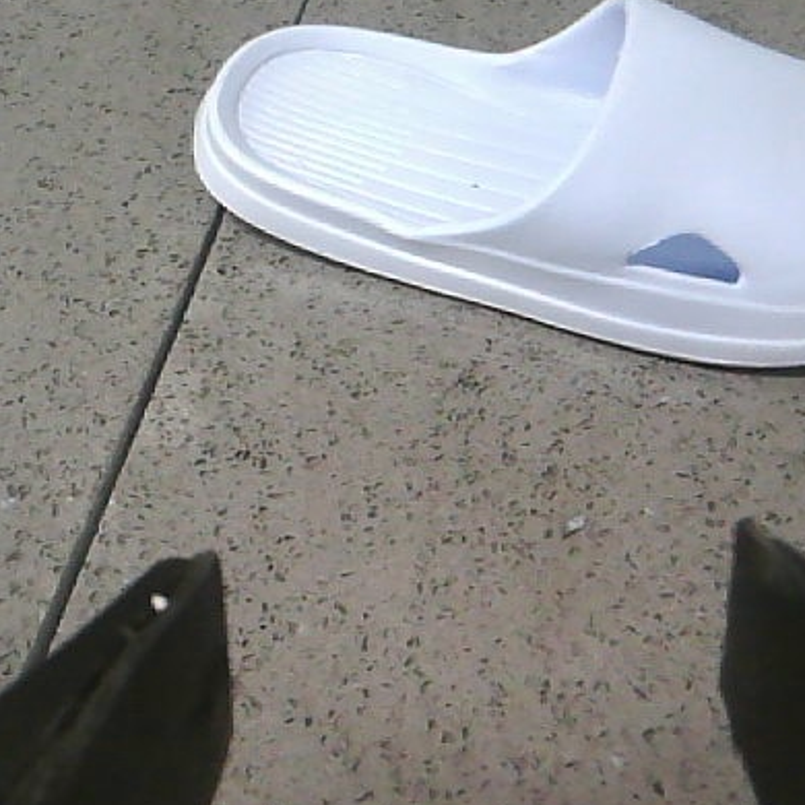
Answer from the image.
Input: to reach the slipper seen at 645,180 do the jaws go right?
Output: yes
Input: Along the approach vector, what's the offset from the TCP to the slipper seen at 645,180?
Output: roughly 17.3 cm
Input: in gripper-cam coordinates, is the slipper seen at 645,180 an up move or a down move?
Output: up
